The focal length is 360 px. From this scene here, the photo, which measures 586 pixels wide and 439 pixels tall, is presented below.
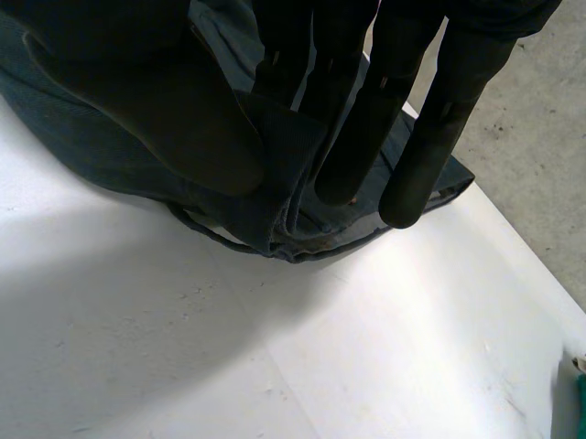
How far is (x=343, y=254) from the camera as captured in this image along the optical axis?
222 millimetres

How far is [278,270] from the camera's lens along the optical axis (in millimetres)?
181

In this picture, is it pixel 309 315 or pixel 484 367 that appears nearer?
pixel 309 315

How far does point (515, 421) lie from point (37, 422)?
0.26 m

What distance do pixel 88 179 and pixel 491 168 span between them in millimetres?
584

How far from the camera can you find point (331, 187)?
135 mm

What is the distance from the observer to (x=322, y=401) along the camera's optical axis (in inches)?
5.95

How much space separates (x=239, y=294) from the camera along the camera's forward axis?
0.16 meters

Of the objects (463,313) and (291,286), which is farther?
(463,313)

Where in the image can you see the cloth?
[283, 224]

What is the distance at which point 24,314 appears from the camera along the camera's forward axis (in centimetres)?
10.7

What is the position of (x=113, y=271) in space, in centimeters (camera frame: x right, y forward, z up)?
(-6.4, 13.2, -2.0)

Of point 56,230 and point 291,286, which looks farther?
point 291,286

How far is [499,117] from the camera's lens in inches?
21.60

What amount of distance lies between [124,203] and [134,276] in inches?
1.38

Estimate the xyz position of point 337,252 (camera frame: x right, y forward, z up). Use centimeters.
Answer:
(2.9, 21.7, -2.2)

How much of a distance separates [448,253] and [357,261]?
0.14m

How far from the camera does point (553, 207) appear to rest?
1.728ft
